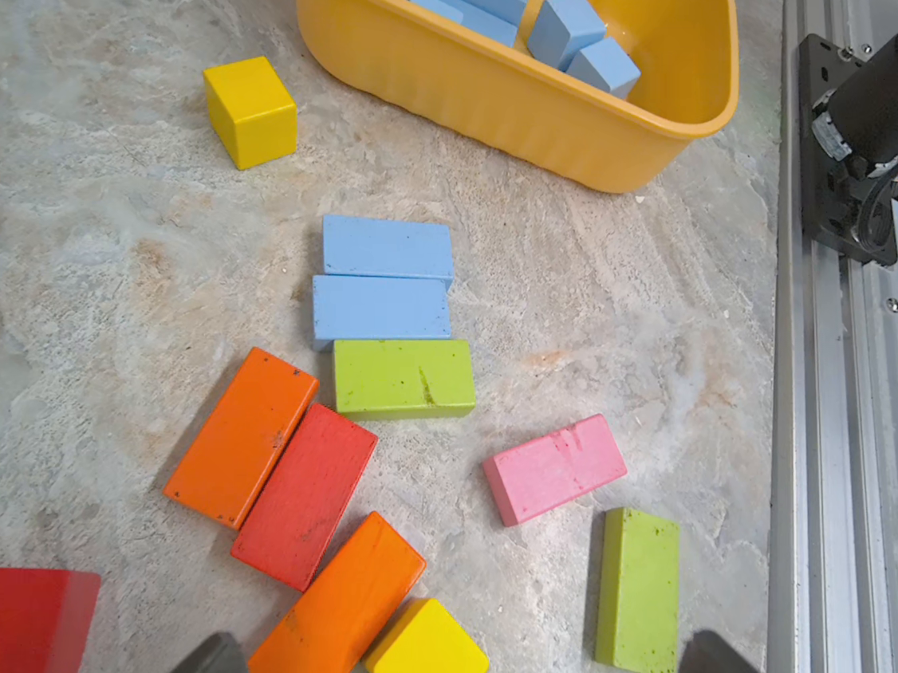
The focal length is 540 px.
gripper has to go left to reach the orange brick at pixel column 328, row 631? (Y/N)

Y

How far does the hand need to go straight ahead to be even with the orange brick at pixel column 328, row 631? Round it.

around 6 centimeters

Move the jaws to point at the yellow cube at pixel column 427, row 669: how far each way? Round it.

left: 1 centimeter, then down: 8 centimeters

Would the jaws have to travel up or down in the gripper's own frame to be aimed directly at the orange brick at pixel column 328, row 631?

down

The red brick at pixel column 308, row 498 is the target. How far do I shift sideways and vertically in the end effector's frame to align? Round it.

left: 6 centimeters; down: 5 centimeters

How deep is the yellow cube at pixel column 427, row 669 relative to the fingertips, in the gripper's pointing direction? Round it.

around 5 centimeters

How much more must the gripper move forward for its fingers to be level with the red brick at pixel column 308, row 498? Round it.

around 9 centimeters

